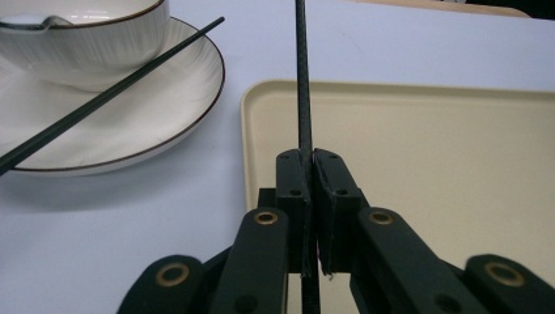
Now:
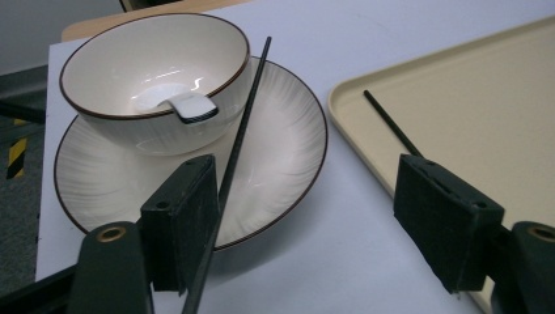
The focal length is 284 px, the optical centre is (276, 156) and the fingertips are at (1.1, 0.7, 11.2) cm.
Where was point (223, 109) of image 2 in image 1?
[99, 50]
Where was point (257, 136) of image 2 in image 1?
[162, 101]
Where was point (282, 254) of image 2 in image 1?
[106, 209]
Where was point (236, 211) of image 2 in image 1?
[88, 153]
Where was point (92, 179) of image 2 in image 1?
out of view
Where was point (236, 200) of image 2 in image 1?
[95, 145]
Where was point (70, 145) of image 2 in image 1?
out of view
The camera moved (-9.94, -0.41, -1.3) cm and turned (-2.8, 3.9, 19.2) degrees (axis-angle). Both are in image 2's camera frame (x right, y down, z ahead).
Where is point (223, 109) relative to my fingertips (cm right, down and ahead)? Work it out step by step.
Same point in image 1: (99, 50)
Lens distortion: small
Without the rotation = (99, 50) rotated by (2.8, -3.9, -19.2) degrees = (39, 101)
Parallax in x = 39 - 223 = -184 px
Pixels from centre = 39 - 276 = -237 px
Depth = (focal length · move right - pixels from centre · move ahead) / parallax = (284 · (-9.94) - (-237) · (-1.3)) / (-184) = (-2822.96 - 308.1) / (-184) = -3131.06 / (-184) = 17.0 cm
Right of the camera = (x - centre x) · depth / focal length = (223 - 276) · 17.0 / 284 = -3.2 cm
Down from the camera = (y - centre y) · depth / focal length = (109 - 156) · 17.0 / 284 = -2.8 cm
From the fingertips = (right, down, depth) - fingertips = (-3.2, -2.8, 17.0) - (1.1, 0.7, 11.2) = (-4.3, -3.5, 5.8) cm
Between the fingers? no
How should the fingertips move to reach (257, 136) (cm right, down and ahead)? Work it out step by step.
Same point in image 1: (162, 101)
Lens distortion: small
Without the rotation = (162, 101) rotated by (2.8, -3.9, -19.2) degrees = (124, 130)
Parallax in x = 124 - 257 = -133 px
Pixels from centre = 124 - 276 = -152 px
Depth = (focal length · move right - pixels from centre · move ahead) / parallax = (284 · (-9.94) - (-152) · (-1.3)) / (-133) = (-2822.96 - 197.6) / (-133) = -3020.56 / (-133) = 22.7 cm
Right of the camera = (x - centre x) · depth / focal length = (257 - 276) · 22.7 / 284 = -1.5 cm
Down from the camera = (y - centre y) · depth / focal length = (136 - 156) · 22.7 / 284 = -1.6 cm
From the fingertips = (right, down, depth) - fingertips = (-1.5, -1.6, 22.7) - (1.1, 0.7, 11.2) = (-2.6, -2.3, 11.5) cm
Between the fingers? no
